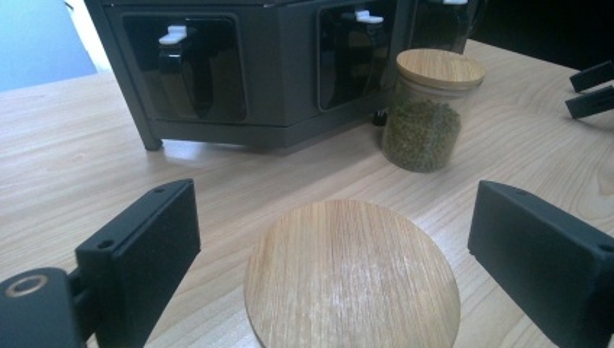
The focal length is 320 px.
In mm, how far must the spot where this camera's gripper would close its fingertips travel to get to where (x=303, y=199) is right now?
137

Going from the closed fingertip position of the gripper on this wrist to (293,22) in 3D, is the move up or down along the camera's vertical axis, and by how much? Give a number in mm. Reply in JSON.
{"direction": "up", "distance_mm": 111}

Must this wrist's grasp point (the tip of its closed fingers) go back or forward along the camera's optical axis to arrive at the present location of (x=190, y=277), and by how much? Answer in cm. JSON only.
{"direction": "forward", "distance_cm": 8.1}

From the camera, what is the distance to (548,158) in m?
0.295

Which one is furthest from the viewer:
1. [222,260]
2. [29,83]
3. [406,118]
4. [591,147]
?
[29,83]

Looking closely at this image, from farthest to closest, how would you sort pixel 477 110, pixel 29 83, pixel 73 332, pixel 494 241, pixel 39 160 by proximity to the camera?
pixel 29 83 > pixel 477 110 > pixel 39 160 > pixel 494 241 > pixel 73 332

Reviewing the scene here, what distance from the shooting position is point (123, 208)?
239 millimetres

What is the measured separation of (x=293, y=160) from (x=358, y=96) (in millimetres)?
82

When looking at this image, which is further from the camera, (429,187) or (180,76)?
(429,187)

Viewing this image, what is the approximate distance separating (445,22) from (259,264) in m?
0.287

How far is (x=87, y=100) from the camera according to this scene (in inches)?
14.61

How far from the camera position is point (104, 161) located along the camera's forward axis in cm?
28.2

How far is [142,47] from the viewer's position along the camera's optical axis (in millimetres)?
226

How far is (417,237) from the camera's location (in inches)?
4.42

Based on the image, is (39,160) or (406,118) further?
(39,160)

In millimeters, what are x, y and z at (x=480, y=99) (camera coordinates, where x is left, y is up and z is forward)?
(-215, 93, 388)

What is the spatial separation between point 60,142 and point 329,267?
0.323 metres

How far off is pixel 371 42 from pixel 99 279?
23.1cm

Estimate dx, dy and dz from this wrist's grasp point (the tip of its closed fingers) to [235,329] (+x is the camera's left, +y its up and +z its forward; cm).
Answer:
(4.9, -7.8, 5.8)

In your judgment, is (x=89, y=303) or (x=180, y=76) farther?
(x=180, y=76)

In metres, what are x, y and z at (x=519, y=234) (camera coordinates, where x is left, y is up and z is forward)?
(-0.054, -0.015, 0.080)

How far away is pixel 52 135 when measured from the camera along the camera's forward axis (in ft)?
1.026

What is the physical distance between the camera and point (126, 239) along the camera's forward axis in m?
0.065

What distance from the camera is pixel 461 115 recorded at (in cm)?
24.6

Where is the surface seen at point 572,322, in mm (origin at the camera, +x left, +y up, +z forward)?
(-56, -31, 66)

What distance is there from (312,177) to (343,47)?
0.354 feet

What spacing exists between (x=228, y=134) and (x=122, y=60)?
95 millimetres
